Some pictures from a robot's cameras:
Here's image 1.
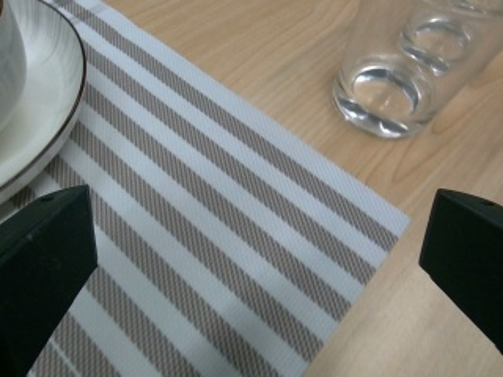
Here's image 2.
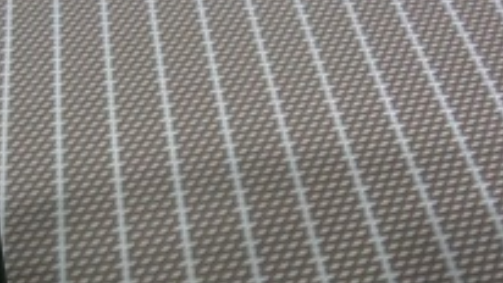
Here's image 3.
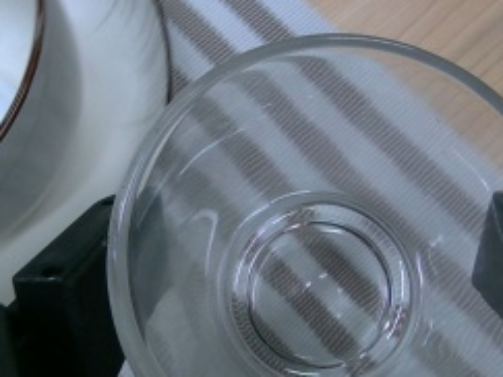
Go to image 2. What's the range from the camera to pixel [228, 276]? About 105 mm.
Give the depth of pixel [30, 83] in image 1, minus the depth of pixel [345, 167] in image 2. 79 mm.
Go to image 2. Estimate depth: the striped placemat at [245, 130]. About 123 mm.
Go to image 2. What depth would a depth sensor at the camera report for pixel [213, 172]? About 117 mm.
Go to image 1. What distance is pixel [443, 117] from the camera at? About 230 mm.
